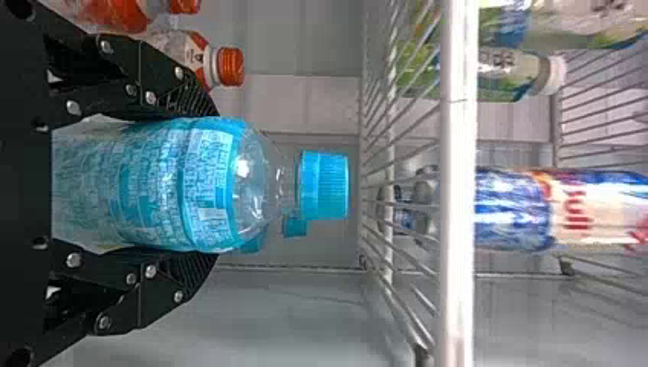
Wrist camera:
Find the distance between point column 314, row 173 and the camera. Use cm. Estimated at 15.2 cm.
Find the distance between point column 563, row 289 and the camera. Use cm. Estimated at 39.2 cm.
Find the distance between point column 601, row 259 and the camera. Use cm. Estimated at 43.8 cm.
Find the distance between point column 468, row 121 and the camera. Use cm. Estimated at 14.0 cm.
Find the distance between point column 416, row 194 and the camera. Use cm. Estimated at 21.3 cm.
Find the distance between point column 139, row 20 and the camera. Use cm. Estimated at 21.3 cm.
